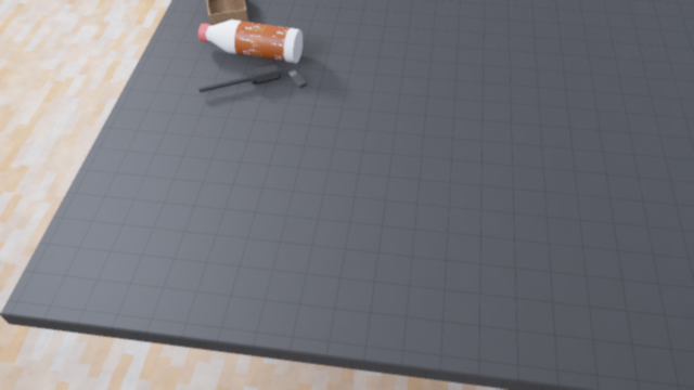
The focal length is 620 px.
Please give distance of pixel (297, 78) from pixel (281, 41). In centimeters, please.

6.6 centimetres.

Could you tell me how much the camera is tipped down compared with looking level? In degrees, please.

51°.

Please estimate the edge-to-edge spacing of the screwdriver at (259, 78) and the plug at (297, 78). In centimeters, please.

1.4 centimetres.

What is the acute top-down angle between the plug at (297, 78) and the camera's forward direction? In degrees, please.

31°.

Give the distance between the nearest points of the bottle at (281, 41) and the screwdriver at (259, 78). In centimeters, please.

1.7 centimetres.

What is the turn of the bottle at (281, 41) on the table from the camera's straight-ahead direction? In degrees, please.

74°.

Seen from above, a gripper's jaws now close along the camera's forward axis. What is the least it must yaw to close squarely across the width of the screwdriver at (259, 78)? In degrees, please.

19°.

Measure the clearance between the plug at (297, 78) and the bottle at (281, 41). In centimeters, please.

1.4 centimetres.

